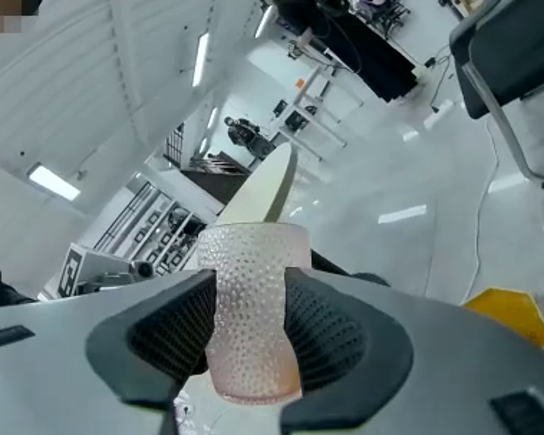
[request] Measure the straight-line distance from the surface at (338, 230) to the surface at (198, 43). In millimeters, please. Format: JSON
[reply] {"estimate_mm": 3438}
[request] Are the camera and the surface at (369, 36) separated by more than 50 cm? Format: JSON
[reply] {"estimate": true}
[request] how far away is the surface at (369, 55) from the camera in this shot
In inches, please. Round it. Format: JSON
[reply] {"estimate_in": 47}
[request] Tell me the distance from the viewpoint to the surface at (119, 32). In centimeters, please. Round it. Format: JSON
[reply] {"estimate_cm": 147}
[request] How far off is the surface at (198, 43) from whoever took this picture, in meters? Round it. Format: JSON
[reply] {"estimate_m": 2.60}
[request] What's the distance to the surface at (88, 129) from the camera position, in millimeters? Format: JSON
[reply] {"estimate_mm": 2299}
